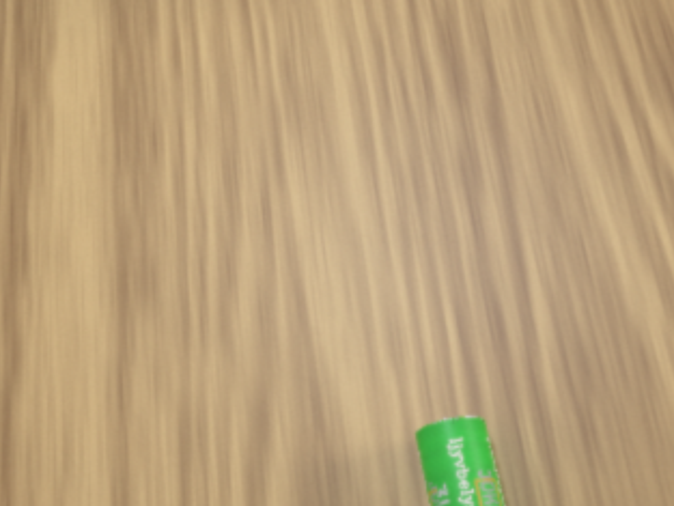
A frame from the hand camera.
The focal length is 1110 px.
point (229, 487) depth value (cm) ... 24
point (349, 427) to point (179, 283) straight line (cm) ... 5
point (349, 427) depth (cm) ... 24
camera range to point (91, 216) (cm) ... 27
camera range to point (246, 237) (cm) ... 26
